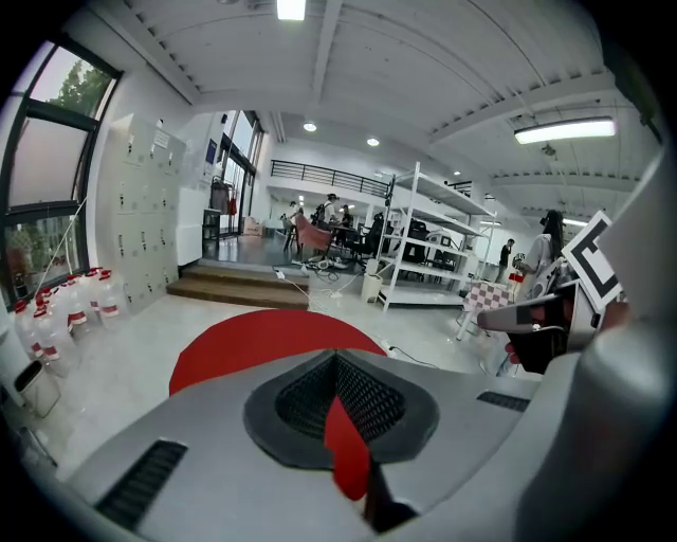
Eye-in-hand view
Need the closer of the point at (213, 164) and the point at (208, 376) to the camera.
The point at (208, 376) is closer to the camera.

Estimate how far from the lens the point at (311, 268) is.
It's 234 centimetres away.

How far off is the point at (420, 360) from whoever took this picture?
It's roughly 119 centimetres from the lens.

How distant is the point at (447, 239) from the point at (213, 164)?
Around 432 centimetres, point to point.

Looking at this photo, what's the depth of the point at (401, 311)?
Roughly 209 centimetres from the viewpoint.

